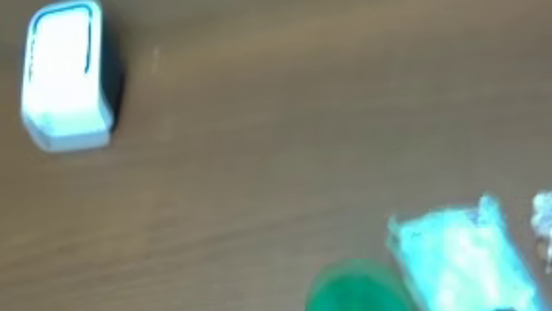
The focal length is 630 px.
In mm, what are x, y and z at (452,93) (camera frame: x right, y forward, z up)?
(152, 579, 56)

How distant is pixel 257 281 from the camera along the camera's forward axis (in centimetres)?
51.9

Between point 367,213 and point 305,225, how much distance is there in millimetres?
51

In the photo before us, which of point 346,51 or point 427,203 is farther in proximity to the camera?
point 346,51

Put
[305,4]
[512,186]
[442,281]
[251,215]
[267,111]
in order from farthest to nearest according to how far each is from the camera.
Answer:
[305,4]
[267,111]
[251,215]
[512,186]
[442,281]

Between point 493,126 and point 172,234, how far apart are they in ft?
0.939

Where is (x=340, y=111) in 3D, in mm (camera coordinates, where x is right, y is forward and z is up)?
(58, 596, 42)

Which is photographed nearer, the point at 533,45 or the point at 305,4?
the point at 533,45

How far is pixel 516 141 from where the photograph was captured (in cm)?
53.7

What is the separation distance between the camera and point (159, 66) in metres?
0.690

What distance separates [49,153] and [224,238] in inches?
9.39

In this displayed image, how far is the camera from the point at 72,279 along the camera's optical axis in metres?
0.559

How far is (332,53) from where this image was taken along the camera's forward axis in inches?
25.13

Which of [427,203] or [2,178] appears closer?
[427,203]

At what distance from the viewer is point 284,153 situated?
1.913 ft

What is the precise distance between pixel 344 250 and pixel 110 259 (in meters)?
0.208

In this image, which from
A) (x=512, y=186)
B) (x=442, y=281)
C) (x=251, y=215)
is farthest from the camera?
(x=251, y=215)

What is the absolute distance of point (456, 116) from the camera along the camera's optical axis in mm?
563

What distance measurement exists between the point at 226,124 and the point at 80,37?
17.8cm

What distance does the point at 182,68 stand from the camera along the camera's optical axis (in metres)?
0.679

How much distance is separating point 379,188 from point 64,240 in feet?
0.964

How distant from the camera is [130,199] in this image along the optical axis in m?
0.593

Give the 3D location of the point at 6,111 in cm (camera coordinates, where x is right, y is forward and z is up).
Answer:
(-32.3, 71.2, 5.2)
